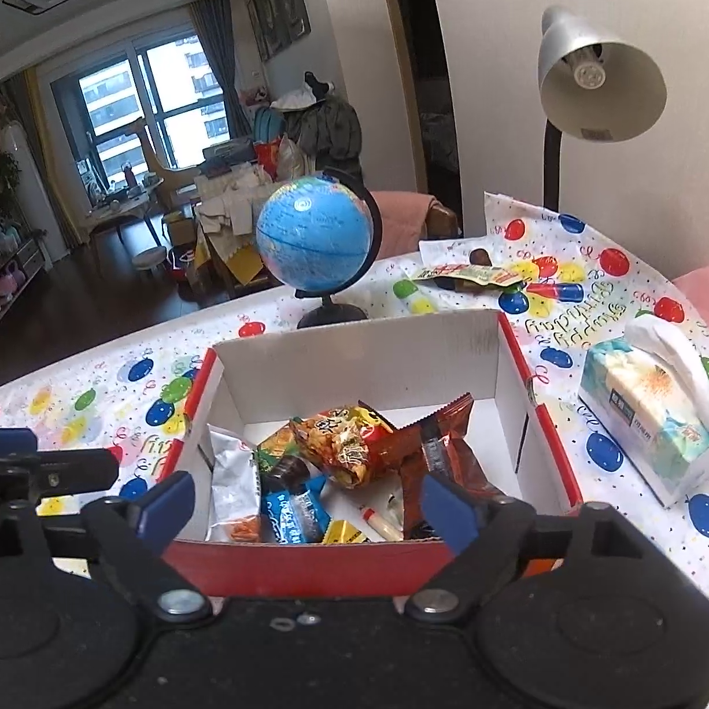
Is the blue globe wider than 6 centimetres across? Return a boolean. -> true
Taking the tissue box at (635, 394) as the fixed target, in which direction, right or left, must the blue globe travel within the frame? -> right
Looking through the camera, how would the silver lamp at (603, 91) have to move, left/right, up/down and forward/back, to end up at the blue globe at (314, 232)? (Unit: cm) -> left: 29.5 / down: 13.7 / forward: 15.5
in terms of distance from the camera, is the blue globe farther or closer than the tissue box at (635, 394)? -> farther
